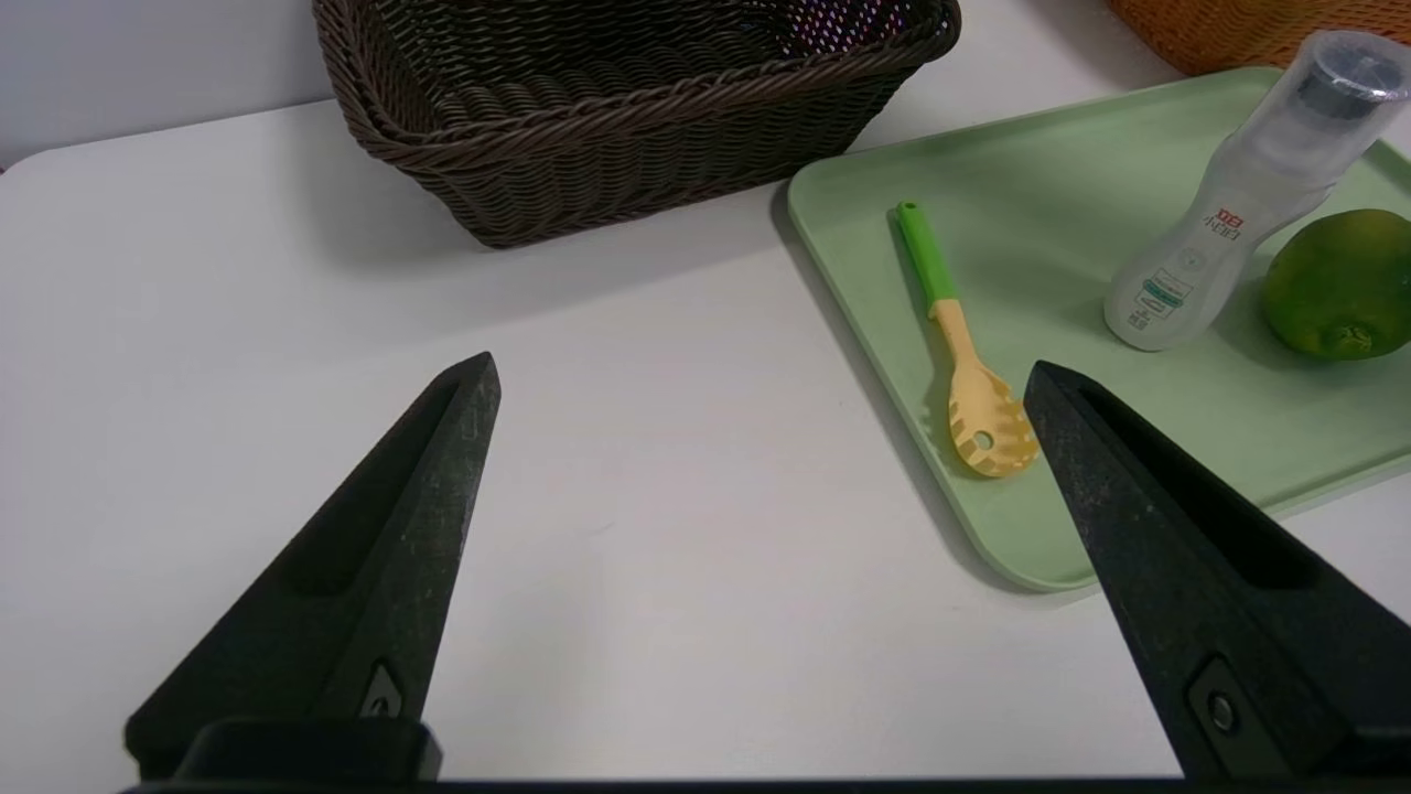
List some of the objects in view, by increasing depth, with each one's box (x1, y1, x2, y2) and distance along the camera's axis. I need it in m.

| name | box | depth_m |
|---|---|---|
| clear plastic bottle | [1105, 31, 1411, 351] | 0.241 |
| dark brown wicker basket | [313, 0, 960, 247] | 0.297 |
| yellow slotted spoon | [896, 202, 1040, 478] | 0.325 |
| green fruit | [1262, 210, 1411, 361] | 0.328 |
| green tray | [789, 68, 1411, 590] | 0.411 |

